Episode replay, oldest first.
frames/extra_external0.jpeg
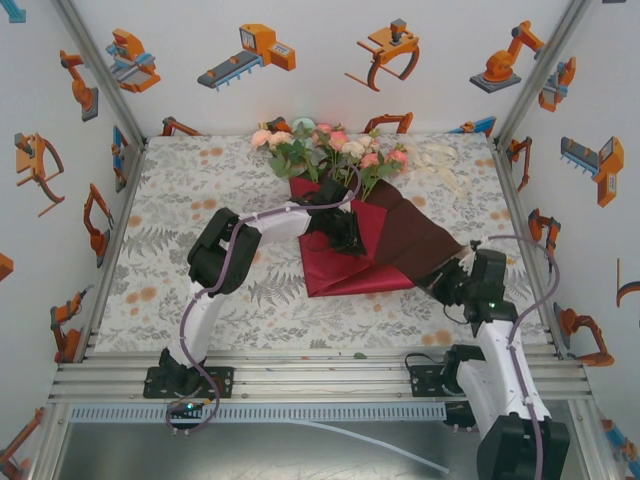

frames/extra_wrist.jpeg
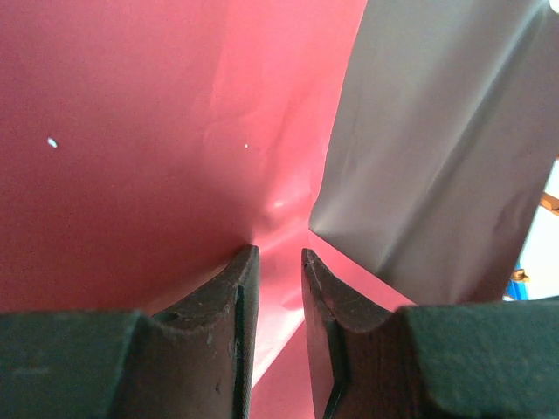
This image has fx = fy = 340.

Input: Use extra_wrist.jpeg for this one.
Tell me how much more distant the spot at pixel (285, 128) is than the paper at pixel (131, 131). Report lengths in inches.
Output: 1.4
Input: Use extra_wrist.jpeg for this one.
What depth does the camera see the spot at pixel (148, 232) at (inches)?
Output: 4.2
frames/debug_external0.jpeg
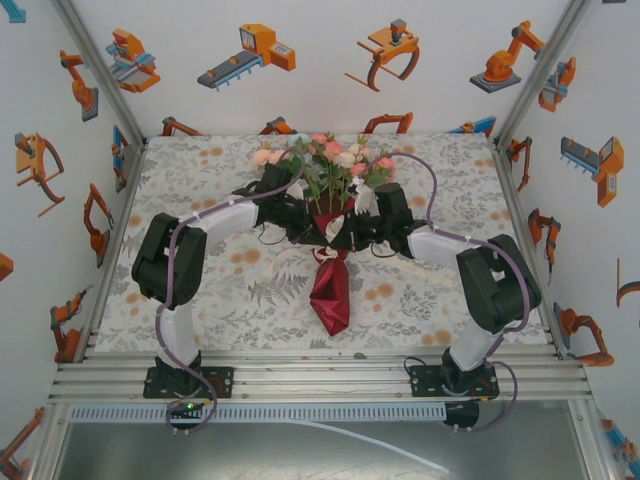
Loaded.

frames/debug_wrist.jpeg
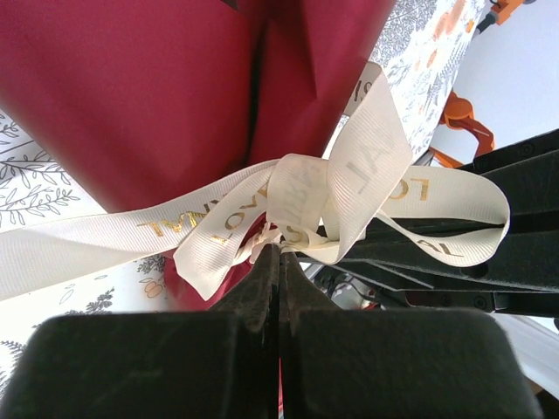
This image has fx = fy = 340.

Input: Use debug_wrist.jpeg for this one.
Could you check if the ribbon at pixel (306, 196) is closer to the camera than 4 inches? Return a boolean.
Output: false
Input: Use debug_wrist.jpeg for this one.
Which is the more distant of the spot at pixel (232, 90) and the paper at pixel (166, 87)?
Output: spot at pixel (232, 90)
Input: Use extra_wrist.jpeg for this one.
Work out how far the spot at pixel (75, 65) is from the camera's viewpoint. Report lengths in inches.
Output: 2.9
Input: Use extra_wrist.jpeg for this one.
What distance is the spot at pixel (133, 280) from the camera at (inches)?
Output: 4.4
